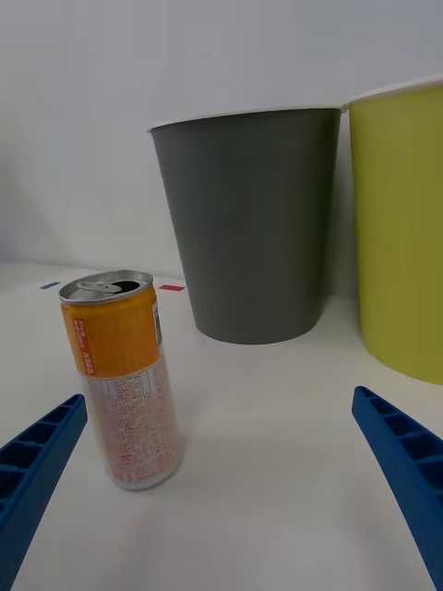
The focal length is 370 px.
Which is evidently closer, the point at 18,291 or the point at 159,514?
the point at 159,514

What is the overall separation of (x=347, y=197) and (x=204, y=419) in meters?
0.319

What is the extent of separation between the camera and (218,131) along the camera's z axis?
0.303 meters

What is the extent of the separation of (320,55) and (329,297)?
29.9cm

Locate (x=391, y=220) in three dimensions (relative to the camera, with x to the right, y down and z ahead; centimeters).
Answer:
(13.5, -6.1, 28.0)

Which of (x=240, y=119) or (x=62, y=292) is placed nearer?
(x=62, y=292)

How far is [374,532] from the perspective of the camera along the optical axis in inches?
7.61

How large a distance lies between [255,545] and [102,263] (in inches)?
24.58

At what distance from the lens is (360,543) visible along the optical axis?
0.619 ft

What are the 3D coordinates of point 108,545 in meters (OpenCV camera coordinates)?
(-0.061, 0.137, 0.199)

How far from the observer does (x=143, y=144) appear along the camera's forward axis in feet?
1.915

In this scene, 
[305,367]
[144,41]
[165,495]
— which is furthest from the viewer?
[144,41]

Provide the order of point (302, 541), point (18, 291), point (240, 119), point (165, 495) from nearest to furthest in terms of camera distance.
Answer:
point (302, 541)
point (165, 495)
point (240, 119)
point (18, 291)

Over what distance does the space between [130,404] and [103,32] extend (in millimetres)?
593

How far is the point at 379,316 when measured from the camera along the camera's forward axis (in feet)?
1.079

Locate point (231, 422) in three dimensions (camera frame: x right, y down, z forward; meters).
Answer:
(0.011, 0.098, 0.285)

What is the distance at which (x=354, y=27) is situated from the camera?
1.295ft

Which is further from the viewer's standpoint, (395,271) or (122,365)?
(395,271)

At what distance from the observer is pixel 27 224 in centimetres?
79.9

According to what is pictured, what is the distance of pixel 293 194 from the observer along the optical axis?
0.335m

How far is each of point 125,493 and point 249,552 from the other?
8.6 cm

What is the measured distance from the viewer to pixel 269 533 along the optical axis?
0.198 meters

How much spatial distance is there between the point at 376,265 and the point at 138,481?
25.0cm
